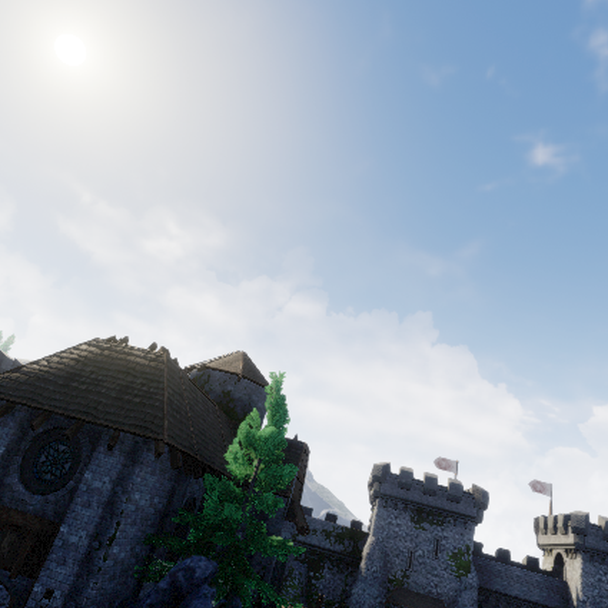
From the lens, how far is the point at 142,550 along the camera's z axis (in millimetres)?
15149

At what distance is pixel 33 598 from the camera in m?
12.5

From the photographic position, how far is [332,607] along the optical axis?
4609 cm

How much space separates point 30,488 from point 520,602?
160 ft

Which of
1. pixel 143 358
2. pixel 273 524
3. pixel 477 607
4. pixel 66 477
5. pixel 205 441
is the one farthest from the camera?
pixel 477 607

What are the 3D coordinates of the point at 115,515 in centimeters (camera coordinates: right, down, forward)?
(-549, 615, 1346)

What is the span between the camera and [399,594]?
4303cm

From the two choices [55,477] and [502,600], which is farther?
[502,600]

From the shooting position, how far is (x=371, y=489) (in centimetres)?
5528

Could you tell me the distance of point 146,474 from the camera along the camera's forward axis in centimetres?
1438

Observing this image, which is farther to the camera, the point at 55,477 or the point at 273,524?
the point at 273,524

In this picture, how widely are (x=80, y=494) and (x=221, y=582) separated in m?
4.87

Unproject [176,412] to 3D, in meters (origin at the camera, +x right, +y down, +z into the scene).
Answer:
(-4.47, 3.81, 16.22)

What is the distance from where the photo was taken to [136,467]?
14044 mm

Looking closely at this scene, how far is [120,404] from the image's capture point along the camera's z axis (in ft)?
49.3

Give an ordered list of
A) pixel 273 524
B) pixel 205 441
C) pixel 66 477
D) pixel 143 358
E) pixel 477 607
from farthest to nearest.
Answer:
pixel 477 607, pixel 273 524, pixel 205 441, pixel 143 358, pixel 66 477

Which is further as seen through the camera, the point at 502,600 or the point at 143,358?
the point at 502,600

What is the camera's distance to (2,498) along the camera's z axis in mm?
14061

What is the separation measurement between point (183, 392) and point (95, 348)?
3702 millimetres

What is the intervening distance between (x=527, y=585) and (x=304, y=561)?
22503 millimetres

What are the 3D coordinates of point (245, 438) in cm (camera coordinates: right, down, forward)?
(-214, 490, 1679)

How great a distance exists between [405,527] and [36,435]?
134ft

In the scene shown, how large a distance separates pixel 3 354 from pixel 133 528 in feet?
141
